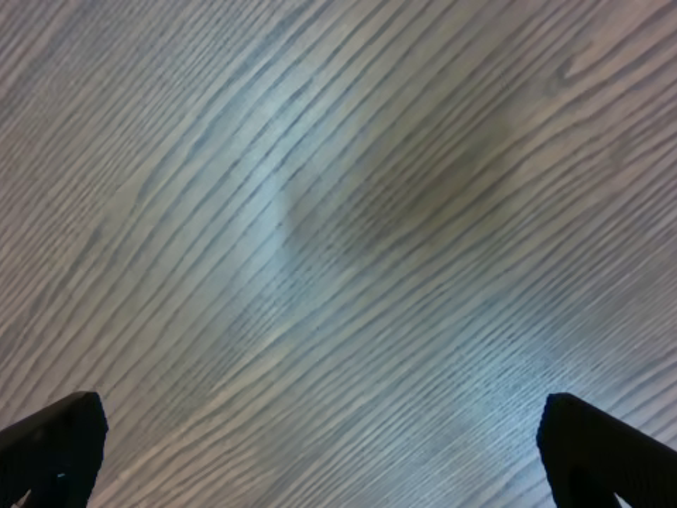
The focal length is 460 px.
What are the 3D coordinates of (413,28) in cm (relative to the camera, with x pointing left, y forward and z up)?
(-3.9, 23.9, 11.7)

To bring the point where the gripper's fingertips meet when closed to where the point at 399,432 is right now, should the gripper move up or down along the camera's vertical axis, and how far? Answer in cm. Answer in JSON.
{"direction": "down", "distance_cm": 7.8}

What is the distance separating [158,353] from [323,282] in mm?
115

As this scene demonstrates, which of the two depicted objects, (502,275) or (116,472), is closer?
(502,275)

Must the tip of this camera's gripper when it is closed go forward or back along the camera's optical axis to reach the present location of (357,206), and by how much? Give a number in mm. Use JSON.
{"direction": "forward", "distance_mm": 165}

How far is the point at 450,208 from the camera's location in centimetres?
25.9

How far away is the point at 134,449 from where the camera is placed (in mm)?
299

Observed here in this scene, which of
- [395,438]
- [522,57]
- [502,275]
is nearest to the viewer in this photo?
[522,57]

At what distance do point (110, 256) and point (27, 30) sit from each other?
0.13m

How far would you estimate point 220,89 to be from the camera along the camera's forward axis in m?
0.25

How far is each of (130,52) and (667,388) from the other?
1.198ft

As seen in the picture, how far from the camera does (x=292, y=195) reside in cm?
26.0

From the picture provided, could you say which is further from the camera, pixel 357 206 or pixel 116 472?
pixel 116 472

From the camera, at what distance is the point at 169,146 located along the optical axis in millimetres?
255

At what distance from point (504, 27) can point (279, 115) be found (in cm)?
12.5

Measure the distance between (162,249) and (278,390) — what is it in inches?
4.43

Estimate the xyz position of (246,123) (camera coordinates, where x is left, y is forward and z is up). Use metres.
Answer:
(0.051, 0.252, 0.073)

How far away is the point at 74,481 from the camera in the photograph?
0.273 ft

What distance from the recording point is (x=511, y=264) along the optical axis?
265 mm

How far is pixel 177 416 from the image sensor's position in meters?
0.29

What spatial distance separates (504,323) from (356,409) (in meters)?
0.10

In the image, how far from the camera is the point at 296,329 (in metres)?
0.28

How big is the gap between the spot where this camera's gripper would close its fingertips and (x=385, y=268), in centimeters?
17.8

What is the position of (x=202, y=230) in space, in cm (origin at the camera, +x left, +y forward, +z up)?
(8.0, 26.5, 1.4)

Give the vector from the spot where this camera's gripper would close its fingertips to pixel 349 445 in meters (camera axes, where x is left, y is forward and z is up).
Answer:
(-0.012, 0.198, -0.088)

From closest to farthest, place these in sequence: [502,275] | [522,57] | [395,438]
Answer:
[522,57], [502,275], [395,438]

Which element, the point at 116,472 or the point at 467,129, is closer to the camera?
the point at 467,129
